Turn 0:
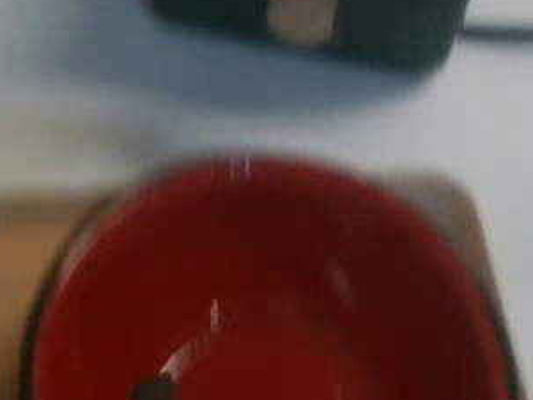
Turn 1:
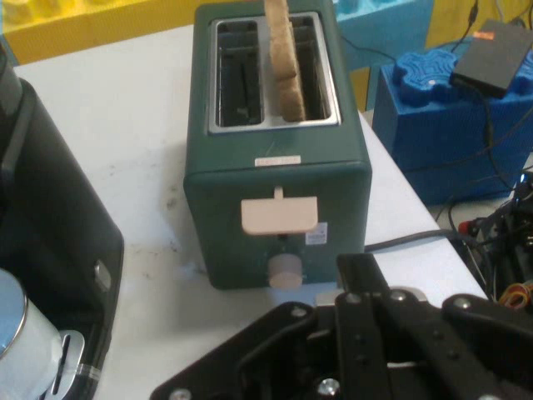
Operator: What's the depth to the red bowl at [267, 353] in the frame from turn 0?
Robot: 39.1 cm
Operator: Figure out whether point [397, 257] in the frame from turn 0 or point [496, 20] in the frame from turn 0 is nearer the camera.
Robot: point [397, 257] in the frame from turn 0
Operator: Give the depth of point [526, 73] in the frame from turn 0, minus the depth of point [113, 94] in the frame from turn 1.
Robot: -13.8 cm
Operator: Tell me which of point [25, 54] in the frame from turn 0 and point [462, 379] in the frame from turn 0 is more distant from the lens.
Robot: point [25, 54] in the frame from turn 0
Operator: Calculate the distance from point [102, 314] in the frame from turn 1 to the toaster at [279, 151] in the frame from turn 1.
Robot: 20.8 cm
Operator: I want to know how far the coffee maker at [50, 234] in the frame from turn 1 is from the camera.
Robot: 34.6 cm
